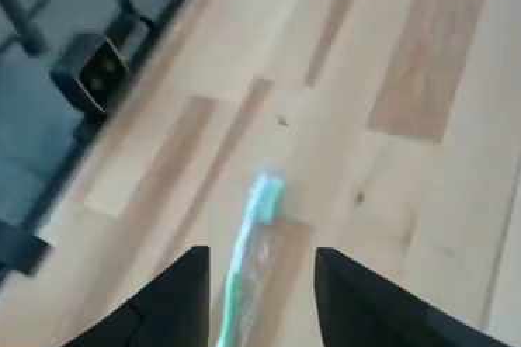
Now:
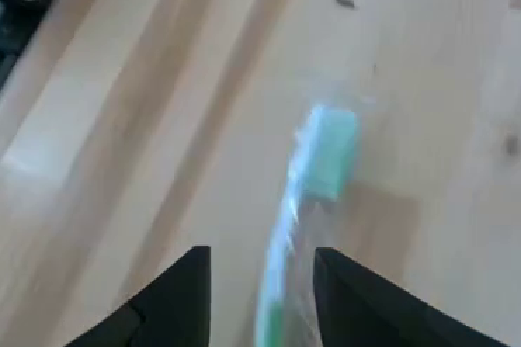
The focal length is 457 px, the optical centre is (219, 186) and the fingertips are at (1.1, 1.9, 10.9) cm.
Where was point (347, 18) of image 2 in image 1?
[283, 131]
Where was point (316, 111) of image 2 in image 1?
[262, 178]
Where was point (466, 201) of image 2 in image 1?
[336, 225]
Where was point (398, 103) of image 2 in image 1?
[305, 175]
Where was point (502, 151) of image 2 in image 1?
[355, 200]
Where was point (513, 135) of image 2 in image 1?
[362, 193]
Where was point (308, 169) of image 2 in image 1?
[256, 208]
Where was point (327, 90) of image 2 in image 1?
[269, 168]
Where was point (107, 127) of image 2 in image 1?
[146, 186]
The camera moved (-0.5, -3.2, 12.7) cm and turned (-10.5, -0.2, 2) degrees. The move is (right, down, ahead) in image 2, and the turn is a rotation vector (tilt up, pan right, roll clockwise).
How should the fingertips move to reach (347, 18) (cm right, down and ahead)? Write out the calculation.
Same point in image 1: (283, 131)
Lens distortion: small
With the camera's turn undone = (283, 131) rotated by (10.5, 0.2, -2) degrees = (284, 41)
Parallax in x = 284 - 347 = -63 px
Pixels from centre = 284 - 219 = 65 px
Depth = (focal length * move right - pixels from centre * move ahead) / parallax = (457 * (-0.5) - 65 * 12.7) / (-63) = (-228.5 - 825.5) / (-63) = -1054 / (-63) = 16.7 cm
Right of the camera = (x - centre x) * depth / focal length = (347 - 219) * 16.7 / 457 = 4.7 cm
Down from the camera = (y - centre y) * depth / focal length = (18 - 186) * 16.7 / 457 = -6.1 cm
Offset = (right, down, depth) - fingertips = (4.7, -6.1, 16.7) - (1.1, 1.9, 10.9) = (3.6, -8.0, 5.8) cm
Between the fingers? no
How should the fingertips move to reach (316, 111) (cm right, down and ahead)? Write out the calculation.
Same point in image 1: (262, 178)
Lens distortion: small
With the camera's turn undone = (262, 178) rotated by (10.5, 0.2, -2) degrees = (263, 91)
Parallax in x = 263 - 316 = -53 px
Pixels from centre = 263 - 219 = 44 px
Depth = (focal length * move right - pixels from centre * move ahead) / parallax = (457 * (-0.5) - 44 * 12.7) / (-53) = (-228.5 - 558.8) / (-53) = -787.3 / (-53) = 14.9 cm
Right of the camera = (x - centre x) * depth / focal length = (316 - 219) * 14.9 / 457 = 3.2 cm
Down from the camera = (y - centre y) * depth / focal length = (111 - 186) * 14.9 / 457 = -2.4 cm
Offset = (right, down, depth) - fingertips = (3.2, -2.4, 14.9) - (1.1, 1.9, 10.9) = (2.1, -4.3, 4.0) cm
Between the fingers? no
